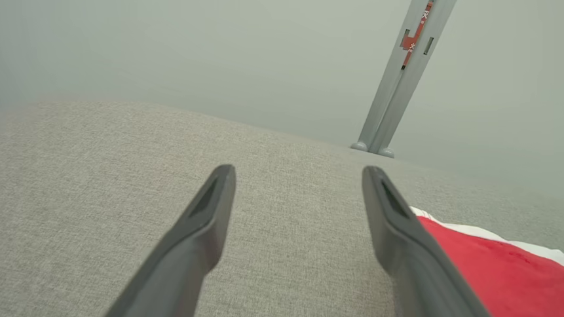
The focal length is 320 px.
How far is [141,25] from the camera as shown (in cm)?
66.4

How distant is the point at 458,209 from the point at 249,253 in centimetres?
25.0

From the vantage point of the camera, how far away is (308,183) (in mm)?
332

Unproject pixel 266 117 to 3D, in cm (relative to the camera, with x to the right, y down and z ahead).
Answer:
(-3.6, -9.7, 74.2)

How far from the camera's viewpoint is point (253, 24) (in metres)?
0.640

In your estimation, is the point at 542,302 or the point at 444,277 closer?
the point at 444,277

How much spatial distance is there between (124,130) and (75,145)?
0.053 meters

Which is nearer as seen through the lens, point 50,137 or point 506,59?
point 50,137

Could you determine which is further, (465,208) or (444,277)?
(465,208)

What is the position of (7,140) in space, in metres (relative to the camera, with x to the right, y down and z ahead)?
(-0.269, -0.018, 0.308)

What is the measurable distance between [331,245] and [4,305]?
22.0 centimetres

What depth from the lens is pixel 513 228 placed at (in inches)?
13.49

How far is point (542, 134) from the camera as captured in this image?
2.286 ft

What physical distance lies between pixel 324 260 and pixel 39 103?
0.390 metres

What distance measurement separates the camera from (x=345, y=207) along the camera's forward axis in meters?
0.310

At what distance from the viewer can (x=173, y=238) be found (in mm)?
77

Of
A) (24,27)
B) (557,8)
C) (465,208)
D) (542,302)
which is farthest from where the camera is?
(24,27)

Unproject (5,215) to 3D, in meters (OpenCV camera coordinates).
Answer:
(-0.203, 0.042, 0.230)

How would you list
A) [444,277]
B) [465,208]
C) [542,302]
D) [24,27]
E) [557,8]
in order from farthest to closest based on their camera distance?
[24,27] → [557,8] → [465,208] → [542,302] → [444,277]

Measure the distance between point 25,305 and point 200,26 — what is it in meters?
0.592

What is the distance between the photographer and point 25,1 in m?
0.661

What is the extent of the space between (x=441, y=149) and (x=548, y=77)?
0.837 feet

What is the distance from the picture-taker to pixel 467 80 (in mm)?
653
